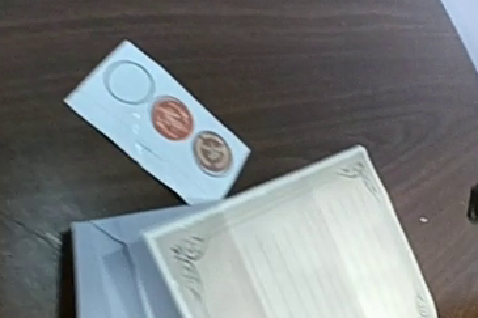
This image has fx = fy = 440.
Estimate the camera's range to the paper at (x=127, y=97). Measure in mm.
Looks like 269 mm.

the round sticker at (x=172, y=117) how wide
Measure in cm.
I'd estimate 3.1 cm.

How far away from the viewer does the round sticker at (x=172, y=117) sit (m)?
Close to 0.284 m.

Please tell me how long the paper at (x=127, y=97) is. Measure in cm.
I'd say 11.7 cm.

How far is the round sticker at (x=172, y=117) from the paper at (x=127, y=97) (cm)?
Estimated: 3.2 cm.

